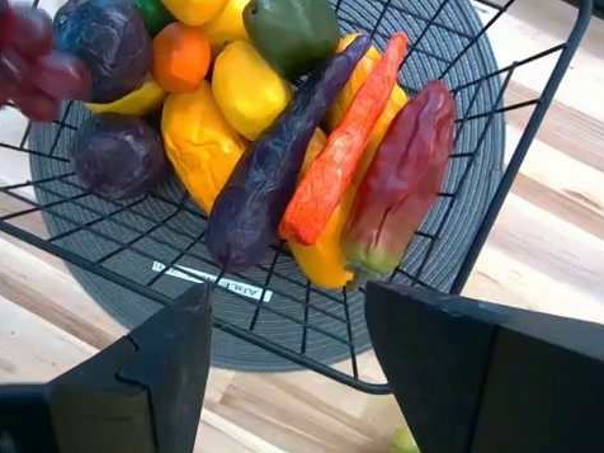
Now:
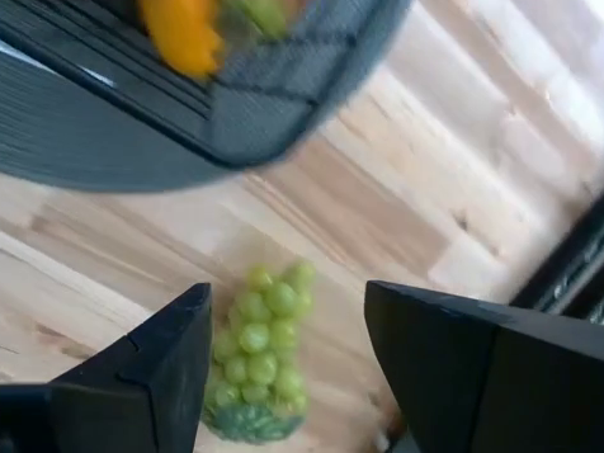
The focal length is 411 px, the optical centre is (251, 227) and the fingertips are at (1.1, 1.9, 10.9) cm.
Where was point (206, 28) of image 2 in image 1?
[339, 267]
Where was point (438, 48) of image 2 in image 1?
[536, 224]
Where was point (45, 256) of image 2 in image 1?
[231, 424]
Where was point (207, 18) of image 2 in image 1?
[339, 262]
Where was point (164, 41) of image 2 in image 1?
[311, 269]
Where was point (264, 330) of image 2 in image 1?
out of view
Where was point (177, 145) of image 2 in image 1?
[321, 334]
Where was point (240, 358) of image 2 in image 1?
out of view
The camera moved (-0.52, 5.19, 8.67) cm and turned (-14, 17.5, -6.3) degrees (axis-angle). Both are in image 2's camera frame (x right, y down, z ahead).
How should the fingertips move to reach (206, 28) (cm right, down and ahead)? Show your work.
Match in image 1: (339, 267)
Lens distortion: small
Corrected for the turn = (339, 267) rotated by (14, -17.5, 6.3) degrees = (212, 168)
Parallax in y = 168 - 28 = 140 px
Pixels from centre = 168 - 227 = -59 px
Depth = (focal length · move down - pixels from centre · move ahead) / parallax = (411 · 5.19 - (-59) · 8.67) / 140 = (2133.09 - (-511.53)) / 140 = 2644.62 / 140 = 18.9 cm
Right of the camera = (x - centre x) · depth / focal length = (206 - 251) · 18.9 / 411 = -2.1 cm
Down from the camera = (y - centre y) · depth / focal length = (28 - 227) · 18.9 / 411 = -9.2 cm
From the fingertips = (right, down, depth) - fingertips = (-2.1, -9.2, 18.9) - (1.1, 1.9, 10.9) = (-3.2, -11.1, 8.0) cm
Would closing now pinch that exact spot? no
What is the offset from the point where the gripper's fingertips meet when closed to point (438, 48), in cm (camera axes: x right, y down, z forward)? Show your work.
Match in image 1: (536, 224)
Lens distortion: small
Corrected for the turn = (536, 224) rotated by (14, -17.5, 6.3) degrees = (386, 150)
Parallax in y = 150 - 48 = 102 px
Pixels from centre = 150 - 227 = -77 px
Depth = (focal length · move down - pixels from centre · move ahead) / parallax = (411 · 5.19 - (-77) · 8.67) / 102 = (2133.09 - (-667.59)) / 102 = 2800.68 / 102 = 27.5 cm
Right of the camera ≈ 12.6 cm
Down from the camera ≈ -12.1 cm
From the fingertips = (right, down, depth) - fingertips = (12.6, -12.1, 27.5) - (1.1, 1.9, 10.9) = (11.5, -14.0, 16.6) cm
Would closing now pinch that exact spot? no
